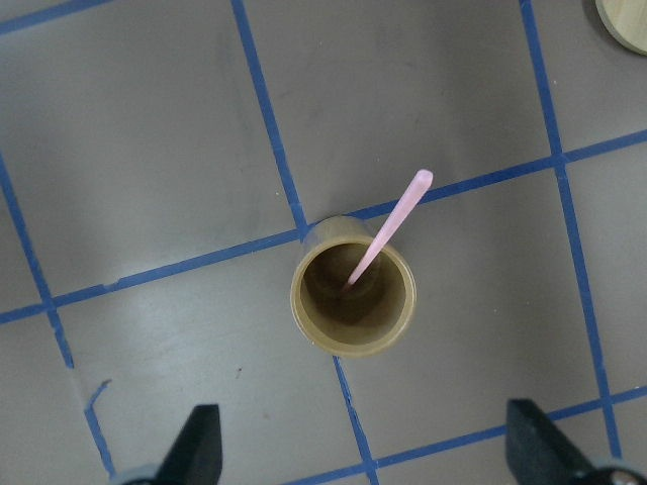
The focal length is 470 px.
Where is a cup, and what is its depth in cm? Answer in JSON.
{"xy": [360, 320], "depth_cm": 36.7}
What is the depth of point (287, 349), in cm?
44.4
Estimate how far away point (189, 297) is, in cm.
43.6
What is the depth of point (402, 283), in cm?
31.8
